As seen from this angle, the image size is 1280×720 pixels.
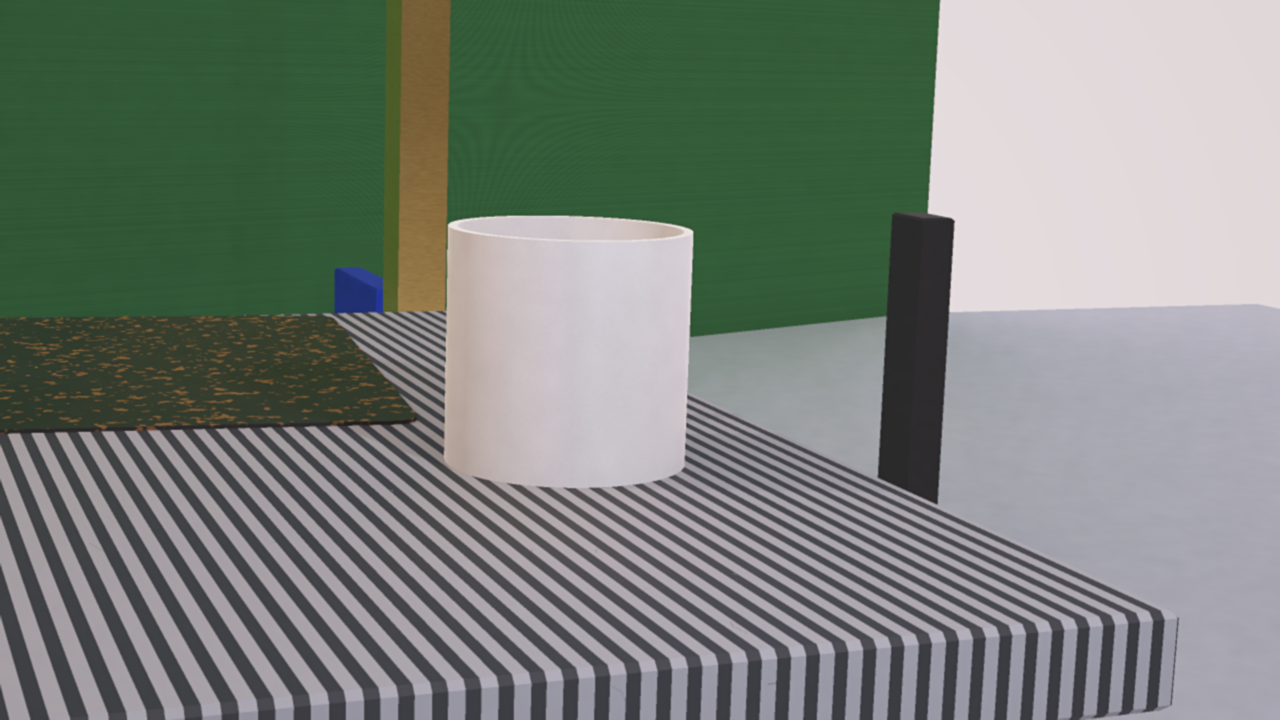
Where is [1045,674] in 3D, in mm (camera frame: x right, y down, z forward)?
(107, 83, 516)

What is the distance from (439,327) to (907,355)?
2244mm

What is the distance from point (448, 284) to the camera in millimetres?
667

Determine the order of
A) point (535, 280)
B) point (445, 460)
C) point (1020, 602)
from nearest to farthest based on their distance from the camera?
1. point (1020, 602)
2. point (535, 280)
3. point (445, 460)

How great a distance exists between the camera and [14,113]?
411.8 cm

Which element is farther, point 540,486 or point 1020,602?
point 540,486

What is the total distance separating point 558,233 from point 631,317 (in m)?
0.082

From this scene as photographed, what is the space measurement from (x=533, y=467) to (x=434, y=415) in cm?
12.1

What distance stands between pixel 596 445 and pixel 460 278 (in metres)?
0.072

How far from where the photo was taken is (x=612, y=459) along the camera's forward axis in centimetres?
64.8

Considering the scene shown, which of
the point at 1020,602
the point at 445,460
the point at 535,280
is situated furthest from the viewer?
the point at 445,460

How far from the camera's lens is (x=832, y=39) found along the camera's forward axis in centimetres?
572.2

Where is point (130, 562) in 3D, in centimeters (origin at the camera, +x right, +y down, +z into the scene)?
(-14.1, 5.6, 54.1)

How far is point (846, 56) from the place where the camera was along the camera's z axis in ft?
18.936

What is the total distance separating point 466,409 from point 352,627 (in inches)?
6.90

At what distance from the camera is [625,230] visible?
0.709 meters

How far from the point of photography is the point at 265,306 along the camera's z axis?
4590mm

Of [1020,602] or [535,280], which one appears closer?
[1020,602]

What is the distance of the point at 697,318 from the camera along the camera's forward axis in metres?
5.526

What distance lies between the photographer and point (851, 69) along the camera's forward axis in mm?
5794

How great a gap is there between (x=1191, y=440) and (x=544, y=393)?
3875mm

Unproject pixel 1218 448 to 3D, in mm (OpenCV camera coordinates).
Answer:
(1248, 191, 4232)
